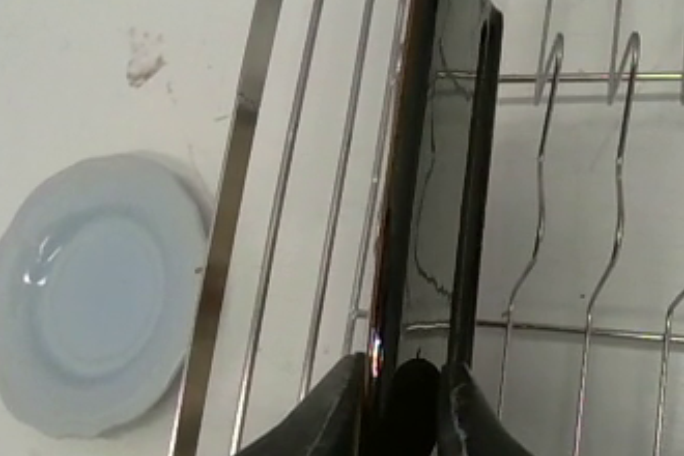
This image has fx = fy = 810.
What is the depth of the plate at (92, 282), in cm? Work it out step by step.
Real size: about 14.9 cm
Opposite edges: (64, 435), (115, 156)
Size in pixels = sqrt((115 - 64)^2 + (435 - 156)^2) = 284 px
Depth = focal length * real size / size in pixels = 810 * 14.9 / 284 = 42.5 cm
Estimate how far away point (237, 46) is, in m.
0.440
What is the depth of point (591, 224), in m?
0.350
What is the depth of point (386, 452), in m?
0.125
